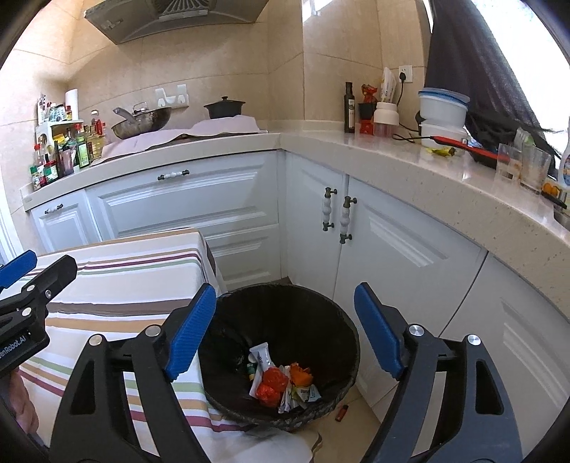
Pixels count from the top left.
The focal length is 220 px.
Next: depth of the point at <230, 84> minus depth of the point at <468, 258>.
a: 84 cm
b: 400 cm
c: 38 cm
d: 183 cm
a: 84 cm
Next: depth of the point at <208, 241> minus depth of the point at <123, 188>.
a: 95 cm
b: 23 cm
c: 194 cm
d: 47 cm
b: 23 cm
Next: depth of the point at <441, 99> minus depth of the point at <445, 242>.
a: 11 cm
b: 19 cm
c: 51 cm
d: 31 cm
b: 19 cm
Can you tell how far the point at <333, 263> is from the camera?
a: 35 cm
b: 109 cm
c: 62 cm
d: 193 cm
c: 62 cm
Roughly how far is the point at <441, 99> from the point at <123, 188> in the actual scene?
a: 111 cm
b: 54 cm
a: 111 cm
